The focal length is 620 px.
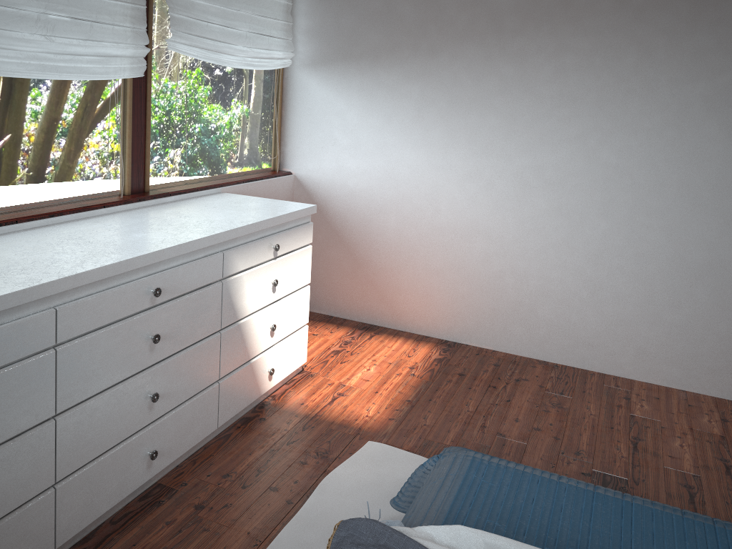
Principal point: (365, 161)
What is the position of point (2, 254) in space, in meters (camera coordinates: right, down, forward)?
(-1.16, 0.30, 1.98)

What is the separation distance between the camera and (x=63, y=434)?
6.01ft

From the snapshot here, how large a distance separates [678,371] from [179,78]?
302 cm

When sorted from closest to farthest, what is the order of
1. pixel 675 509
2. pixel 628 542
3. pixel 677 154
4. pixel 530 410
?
1. pixel 628 542
2. pixel 675 509
3. pixel 530 410
4. pixel 677 154

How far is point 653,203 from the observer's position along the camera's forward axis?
328 centimetres

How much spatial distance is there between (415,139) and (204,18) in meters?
1.40

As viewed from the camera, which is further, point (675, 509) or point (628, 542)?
point (675, 509)

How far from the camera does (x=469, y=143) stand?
365 cm

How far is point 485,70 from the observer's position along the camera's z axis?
3.58m

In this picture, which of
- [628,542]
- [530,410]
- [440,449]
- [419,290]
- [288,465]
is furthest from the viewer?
[419,290]

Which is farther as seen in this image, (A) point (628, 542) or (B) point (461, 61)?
(B) point (461, 61)

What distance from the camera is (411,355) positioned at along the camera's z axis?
11.6 feet

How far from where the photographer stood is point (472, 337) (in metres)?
3.73

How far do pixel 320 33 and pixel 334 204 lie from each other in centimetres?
110

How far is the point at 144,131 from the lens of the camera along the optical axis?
3003mm

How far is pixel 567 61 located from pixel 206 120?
6.58 feet

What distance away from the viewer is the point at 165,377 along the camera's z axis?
223cm

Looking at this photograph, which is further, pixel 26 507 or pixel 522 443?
pixel 522 443

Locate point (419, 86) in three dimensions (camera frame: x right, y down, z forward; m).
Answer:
(0.32, -0.45, 3.75)

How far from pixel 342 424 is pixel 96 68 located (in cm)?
186

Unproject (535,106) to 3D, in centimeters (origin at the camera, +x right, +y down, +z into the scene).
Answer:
(94, -30, 349)

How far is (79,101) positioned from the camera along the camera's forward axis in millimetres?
2651

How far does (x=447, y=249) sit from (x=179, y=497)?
2.04 m
